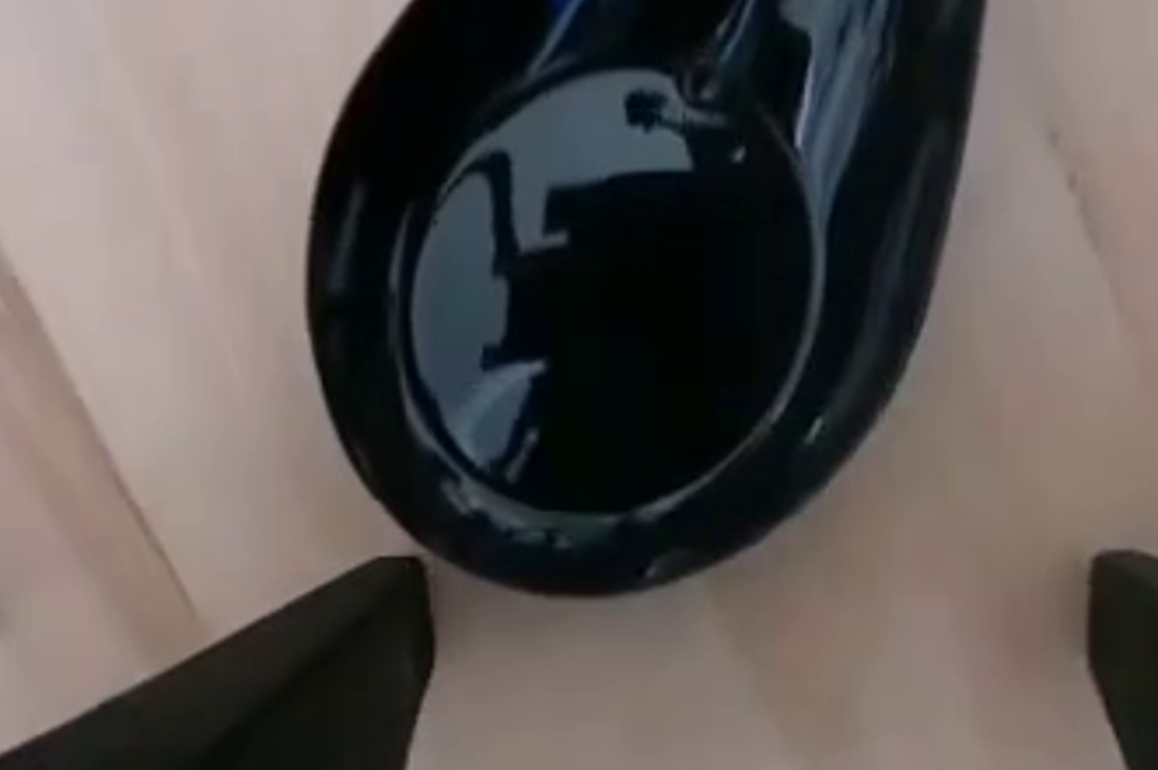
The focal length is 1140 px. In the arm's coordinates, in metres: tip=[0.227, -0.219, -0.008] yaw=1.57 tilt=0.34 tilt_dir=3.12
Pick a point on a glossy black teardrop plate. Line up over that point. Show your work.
Glossy black teardrop plate: pixel (641, 215)
Going straight down, the gripper lands at: (767, 605)
Error right in the image ≈ -0.012 m
Error up in the image ≈ 0.036 m
Image right, in the arm's axes = (cos(yaw), sin(yaw)) = (cos(1.57), sin(1.57)) = (0.001, 1.000)
Image up, in the arm's axes = (-sin(yaw), cos(yaw)) = (-1.000, 0.001)
Move = error right × image right + error up × image up = -0.012 × (0.001, 1.000) + 0.036 × (-1.000, 0.001) = (-0.036, -0.012) m
Target = tip + move = (0.227, -0.219) + (-0.036, -0.012) = (0.191, -0.231) m
Distance to move = √((-0.036)² + (-0.012)²) = 0.038 m
Already lined up (within 0.02 m)? 0.038 ≥ 0.02, so no
